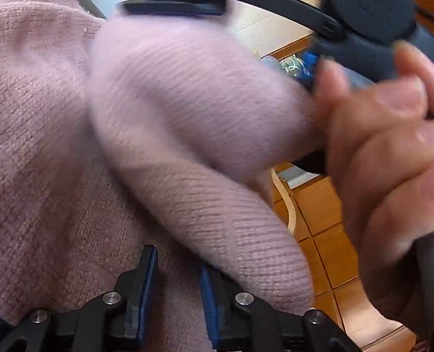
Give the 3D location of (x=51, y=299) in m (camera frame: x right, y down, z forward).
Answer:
(-0.058, 0.044, 0.063)

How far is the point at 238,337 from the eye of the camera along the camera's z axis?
2.37 inches

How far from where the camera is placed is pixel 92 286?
0.077 m

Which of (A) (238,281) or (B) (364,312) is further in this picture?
(B) (364,312)

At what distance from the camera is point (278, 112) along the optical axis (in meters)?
0.091

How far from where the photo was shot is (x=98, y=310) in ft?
0.187

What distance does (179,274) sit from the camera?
4.02 inches

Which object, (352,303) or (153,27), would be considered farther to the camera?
(352,303)

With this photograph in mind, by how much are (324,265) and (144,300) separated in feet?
4.430

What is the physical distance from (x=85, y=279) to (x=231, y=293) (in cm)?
5.5

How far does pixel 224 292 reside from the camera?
76mm

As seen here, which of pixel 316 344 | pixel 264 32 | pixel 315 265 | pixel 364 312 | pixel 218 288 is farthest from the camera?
pixel 264 32

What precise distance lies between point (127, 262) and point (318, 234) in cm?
142.7

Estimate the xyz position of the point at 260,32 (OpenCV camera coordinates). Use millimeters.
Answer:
(463, -1378, 2018)

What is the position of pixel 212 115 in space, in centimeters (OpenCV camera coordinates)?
(-0.1, -2.3, 9.0)

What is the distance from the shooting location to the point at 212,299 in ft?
0.245

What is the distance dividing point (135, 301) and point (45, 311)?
0.104 feet

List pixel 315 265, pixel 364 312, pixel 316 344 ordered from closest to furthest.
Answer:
pixel 316 344 → pixel 364 312 → pixel 315 265

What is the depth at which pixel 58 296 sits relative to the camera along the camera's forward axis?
6.6cm

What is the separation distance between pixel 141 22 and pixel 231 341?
128 mm

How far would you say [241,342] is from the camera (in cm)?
6.1

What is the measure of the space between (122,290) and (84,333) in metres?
0.024

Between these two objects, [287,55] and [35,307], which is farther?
[287,55]
